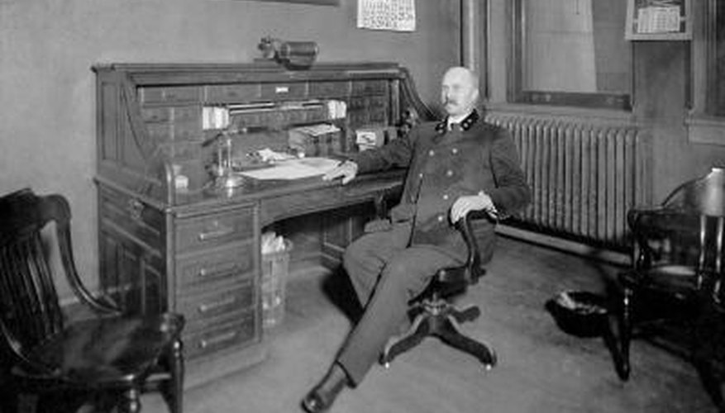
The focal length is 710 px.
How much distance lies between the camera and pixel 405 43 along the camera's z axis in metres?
4.72

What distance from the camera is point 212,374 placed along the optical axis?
297 centimetres

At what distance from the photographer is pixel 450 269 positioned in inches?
117

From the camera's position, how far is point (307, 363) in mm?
3141

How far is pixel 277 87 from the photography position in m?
3.70

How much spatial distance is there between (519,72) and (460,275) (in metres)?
2.61

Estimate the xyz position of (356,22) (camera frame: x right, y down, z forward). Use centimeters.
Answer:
(-4, -114, 439)

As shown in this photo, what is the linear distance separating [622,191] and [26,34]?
3.38 m

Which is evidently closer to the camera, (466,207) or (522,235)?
(466,207)

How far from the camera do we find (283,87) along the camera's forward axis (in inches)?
147

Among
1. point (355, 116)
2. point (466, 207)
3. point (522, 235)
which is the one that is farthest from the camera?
point (522, 235)

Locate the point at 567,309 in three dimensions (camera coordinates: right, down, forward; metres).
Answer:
(0.99, 0.50, 3.43)

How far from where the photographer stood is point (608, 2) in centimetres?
455

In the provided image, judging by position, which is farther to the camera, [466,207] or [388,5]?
[388,5]

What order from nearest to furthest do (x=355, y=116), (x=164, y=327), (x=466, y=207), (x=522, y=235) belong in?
(x=164, y=327) < (x=466, y=207) < (x=355, y=116) < (x=522, y=235)

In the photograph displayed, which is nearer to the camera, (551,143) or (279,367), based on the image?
(279,367)

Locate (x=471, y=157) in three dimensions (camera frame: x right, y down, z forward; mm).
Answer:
(500, -226, 3238)

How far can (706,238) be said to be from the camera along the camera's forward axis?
294 cm

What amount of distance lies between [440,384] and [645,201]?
2078mm

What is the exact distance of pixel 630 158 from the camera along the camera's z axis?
168 inches

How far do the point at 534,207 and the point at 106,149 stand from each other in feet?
9.46

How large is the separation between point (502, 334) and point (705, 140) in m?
1.67

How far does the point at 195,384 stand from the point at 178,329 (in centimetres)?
64
